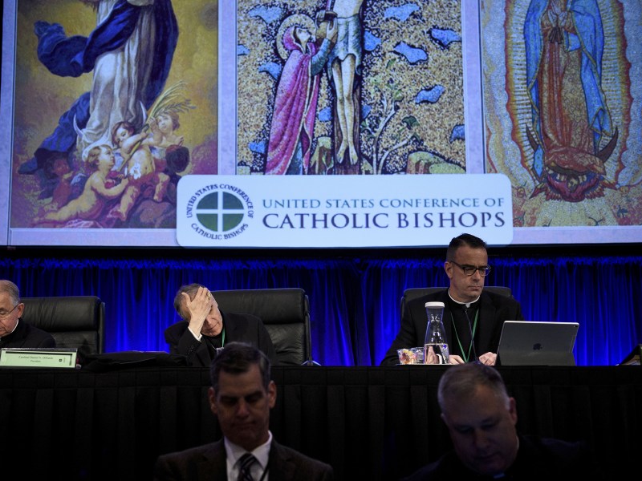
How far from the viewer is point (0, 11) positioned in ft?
18.2

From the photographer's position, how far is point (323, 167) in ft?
17.5

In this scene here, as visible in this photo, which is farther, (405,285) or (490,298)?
(405,285)

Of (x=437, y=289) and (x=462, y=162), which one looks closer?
(x=437, y=289)

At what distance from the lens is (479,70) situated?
17.8 ft

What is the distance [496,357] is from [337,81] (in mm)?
3112

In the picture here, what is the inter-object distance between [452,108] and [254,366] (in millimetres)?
3783

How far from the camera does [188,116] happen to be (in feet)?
17.8

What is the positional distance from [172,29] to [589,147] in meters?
3.07

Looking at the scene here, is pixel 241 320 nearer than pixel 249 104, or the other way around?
pixel 241 320

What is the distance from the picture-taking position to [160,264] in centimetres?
544

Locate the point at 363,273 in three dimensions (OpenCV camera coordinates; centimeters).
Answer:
(30, 24, 550)

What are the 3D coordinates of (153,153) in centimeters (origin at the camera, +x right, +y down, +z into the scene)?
(-117, -61, 538)

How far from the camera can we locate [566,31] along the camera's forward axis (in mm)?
5415

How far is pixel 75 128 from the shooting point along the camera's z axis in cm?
539

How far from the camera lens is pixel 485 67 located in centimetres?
542

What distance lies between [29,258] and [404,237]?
261 cm

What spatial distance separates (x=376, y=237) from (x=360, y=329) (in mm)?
694

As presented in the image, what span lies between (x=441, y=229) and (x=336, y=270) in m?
0.82

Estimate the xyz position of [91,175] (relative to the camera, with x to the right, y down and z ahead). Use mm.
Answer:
(-1582, -452, 5338)

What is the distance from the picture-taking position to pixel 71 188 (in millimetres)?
5309
